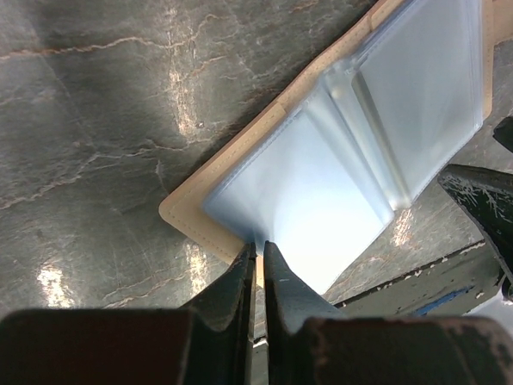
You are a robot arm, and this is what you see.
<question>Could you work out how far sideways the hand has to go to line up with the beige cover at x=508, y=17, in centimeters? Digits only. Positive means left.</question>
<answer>-11.4</answer>
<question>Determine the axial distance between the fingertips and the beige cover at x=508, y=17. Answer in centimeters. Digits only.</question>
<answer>8.2</answer>
